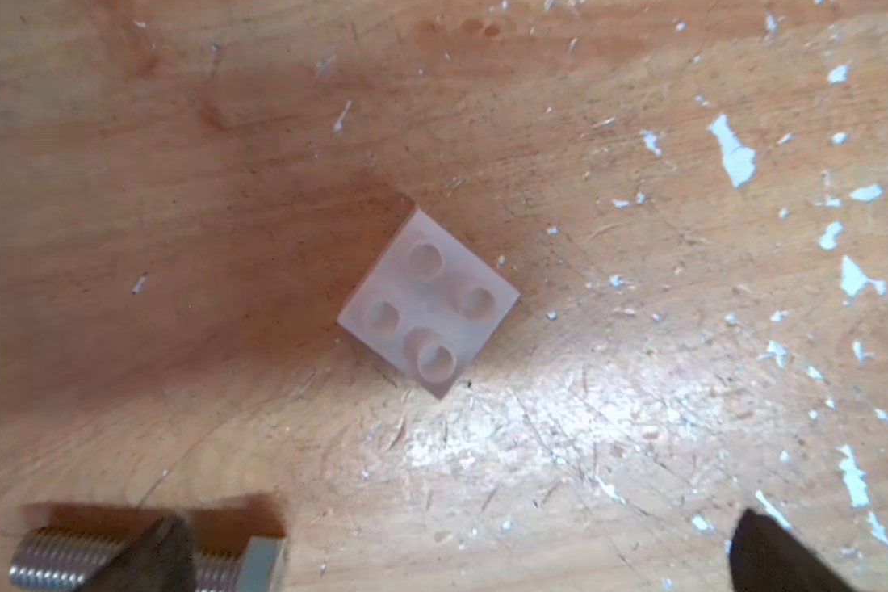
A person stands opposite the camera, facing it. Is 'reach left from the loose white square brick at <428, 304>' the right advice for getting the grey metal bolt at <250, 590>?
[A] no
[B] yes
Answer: [A]
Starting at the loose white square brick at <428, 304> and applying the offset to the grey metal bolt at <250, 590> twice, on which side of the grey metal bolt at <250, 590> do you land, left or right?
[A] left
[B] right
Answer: [A]
